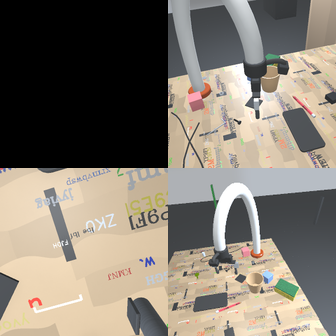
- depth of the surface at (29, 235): 19.3 centimeters
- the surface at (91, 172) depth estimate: 18.3 centimeters
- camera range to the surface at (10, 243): 19.4 centimeters
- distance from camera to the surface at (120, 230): 19.6 centimeters
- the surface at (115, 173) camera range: 18.4 centimeters
